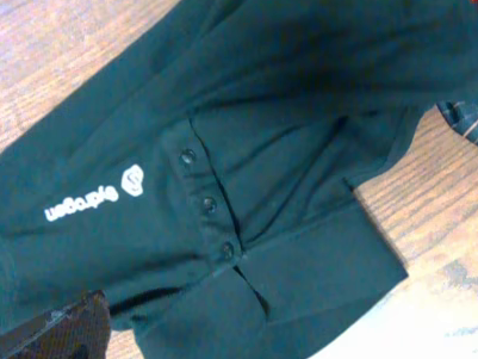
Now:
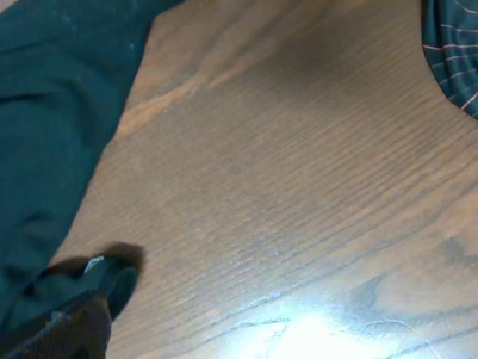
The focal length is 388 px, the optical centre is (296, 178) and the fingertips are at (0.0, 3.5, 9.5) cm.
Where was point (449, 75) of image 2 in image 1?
[452, 105]
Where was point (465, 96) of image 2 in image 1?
[466, 123]
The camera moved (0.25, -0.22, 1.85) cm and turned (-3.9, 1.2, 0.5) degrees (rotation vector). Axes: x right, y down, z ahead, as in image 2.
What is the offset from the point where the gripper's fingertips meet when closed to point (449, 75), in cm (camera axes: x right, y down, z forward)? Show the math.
Same point in image 1: (452, 105)
Lens distortion: small
Without the rotation = (452, 105) rotated by (3.9, -1.2, -0.5) degrees = (444, 77)
Shift in x = 444 - 449 = -5 px, too small to triangulate
Estimated depth ≈ 26.7 cm
Right of the camera = (x - centre x) * depth / focal length = (449 - 296) * 26.7 / 388 = 10.5 cm
Down from the camera = (y - centre y) * depth / focal length = (75 - 178) * 26.7 / 388 = -7.1 cm
Offset = (right, down, depth) - fingertips = (10.5, -7.1, 26.7) - (0.0, 3.5, 9.5) = (10.5, -10.6, 17.2) cm
If I closed now, would that point be between the fingertips? no
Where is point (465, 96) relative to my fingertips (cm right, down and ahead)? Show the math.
Same point in image 1: (466, 123)
Lens distortion: small
Without the rotation = (466, 123) rotated by (3.9, -1.2, -0.5) degrees = (458, 95)
Shift in x = 458 - 465 = -7 px, too small to triangulate
Estimated depth ≈ 26.6 cm
Right of the camera = (x - centre x) * depth / focal length = (465 - 296) * 26.6 / 388 = 11.6 cm
Down from the camera = (y - centre y) * depth / focal length = (96 - 178) * 26.6 / 388 = -5.6 cm
Offset = (right, down, depth) - fingertips = (11.6, -5.6, 26.6) - (0.0, 3.5, 9.5) = (11.6, -9.1, 17.1) cm
If I closed now, would that point be between the fingertips? no
